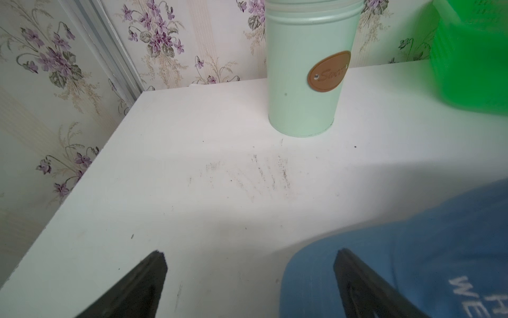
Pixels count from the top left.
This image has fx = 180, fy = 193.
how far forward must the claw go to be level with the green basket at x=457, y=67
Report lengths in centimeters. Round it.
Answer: 20 cm
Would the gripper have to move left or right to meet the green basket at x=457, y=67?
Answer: Right
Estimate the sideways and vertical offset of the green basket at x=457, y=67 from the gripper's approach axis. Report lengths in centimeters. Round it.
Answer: Right by 28 cm, then up by 8 cm
